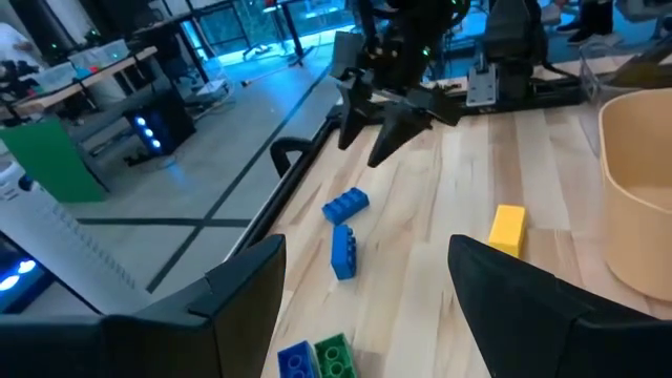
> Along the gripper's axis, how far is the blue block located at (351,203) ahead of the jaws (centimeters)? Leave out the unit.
37.3
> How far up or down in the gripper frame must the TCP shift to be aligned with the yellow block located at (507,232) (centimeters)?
down by 11.1
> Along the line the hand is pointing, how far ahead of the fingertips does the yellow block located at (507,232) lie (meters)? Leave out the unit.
0.234
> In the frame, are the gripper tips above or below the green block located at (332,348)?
above
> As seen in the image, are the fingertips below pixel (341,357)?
no
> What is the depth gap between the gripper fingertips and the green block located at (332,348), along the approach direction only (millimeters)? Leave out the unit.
160
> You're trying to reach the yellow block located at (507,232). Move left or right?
right
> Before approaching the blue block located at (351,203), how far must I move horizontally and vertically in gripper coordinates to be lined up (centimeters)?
right by 0.7, down by 13.2
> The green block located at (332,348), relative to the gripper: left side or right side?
left
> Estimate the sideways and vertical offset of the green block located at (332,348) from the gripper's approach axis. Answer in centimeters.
left by 1.7, down by 19.8
